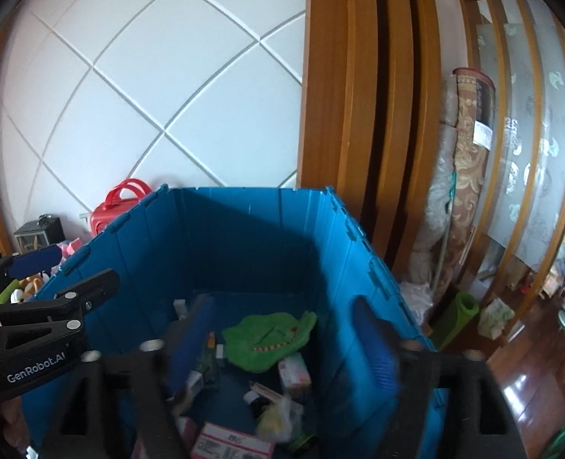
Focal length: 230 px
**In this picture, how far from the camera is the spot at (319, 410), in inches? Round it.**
Approximately 12 inches.

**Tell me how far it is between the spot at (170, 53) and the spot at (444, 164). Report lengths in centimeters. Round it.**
Approximately 102 centimeters.

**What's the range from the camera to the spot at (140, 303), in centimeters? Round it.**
Approximately 35 centimeters.

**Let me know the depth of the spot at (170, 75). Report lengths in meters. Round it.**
Approximately 0.54 meters.

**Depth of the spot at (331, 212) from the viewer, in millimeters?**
Approximately 428 millimeters.

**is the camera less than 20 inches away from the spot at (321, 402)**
Yes.

